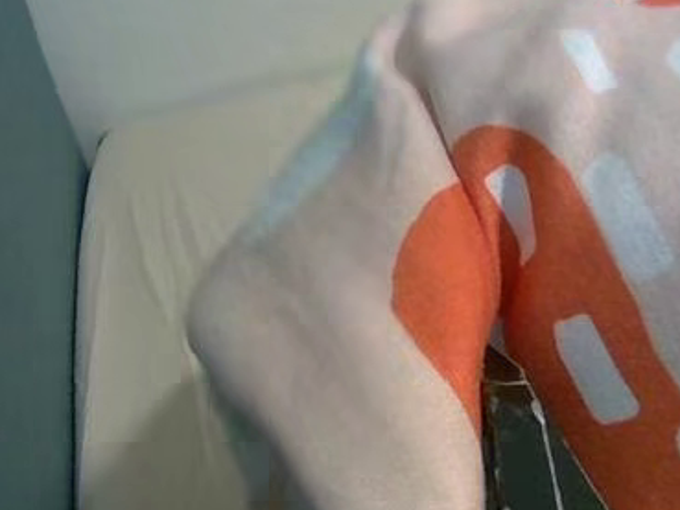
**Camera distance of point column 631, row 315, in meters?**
0.093m

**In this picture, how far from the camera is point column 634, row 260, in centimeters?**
9.6cm

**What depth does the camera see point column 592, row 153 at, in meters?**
0.105m

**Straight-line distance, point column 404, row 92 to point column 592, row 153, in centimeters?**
2.9cm

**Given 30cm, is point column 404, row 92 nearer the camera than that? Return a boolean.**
True

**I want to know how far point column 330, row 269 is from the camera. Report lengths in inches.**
3.6in

